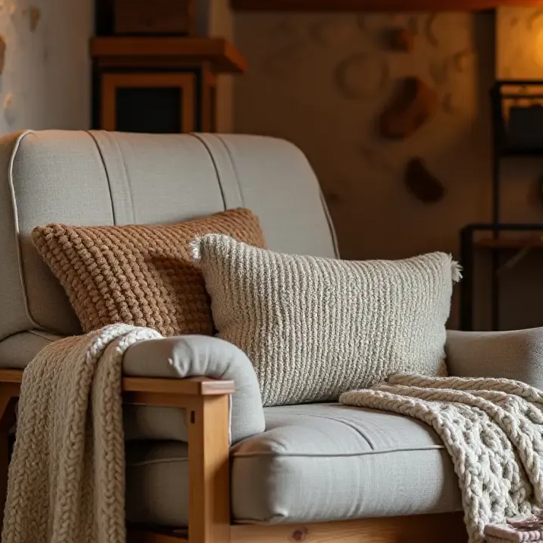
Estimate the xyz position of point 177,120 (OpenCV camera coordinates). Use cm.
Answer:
(-31, -50, 392)

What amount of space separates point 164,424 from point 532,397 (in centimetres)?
71

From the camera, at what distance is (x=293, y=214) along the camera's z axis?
2.93 m

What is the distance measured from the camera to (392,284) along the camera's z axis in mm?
2461

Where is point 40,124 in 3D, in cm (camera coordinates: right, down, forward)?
(-65, -41, 331)

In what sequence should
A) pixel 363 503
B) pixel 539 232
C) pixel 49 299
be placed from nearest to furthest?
pixel 363 503 < pixel 49 299 < pixel 539 232

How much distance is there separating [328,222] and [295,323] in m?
0.75

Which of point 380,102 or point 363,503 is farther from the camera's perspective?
point 380,102

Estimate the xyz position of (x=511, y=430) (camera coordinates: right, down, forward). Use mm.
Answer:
(437, 290, 2120)

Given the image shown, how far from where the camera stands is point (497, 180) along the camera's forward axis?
447 cm

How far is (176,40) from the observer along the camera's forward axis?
3.86 meters

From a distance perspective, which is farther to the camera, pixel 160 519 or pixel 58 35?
pixel 58 35

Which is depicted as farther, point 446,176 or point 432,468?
point 446,176

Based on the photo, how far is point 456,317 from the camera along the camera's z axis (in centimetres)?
472

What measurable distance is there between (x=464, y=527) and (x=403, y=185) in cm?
266

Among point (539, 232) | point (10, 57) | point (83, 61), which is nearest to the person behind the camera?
point (10, 57)

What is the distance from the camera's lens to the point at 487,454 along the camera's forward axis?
2088mm

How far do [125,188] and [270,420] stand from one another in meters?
0.80

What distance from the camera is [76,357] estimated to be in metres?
2.13

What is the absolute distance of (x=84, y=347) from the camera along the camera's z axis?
83.6 inches

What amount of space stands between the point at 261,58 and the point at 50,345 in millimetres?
2696

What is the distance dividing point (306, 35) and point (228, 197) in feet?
6.84

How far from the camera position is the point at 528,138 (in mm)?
4145
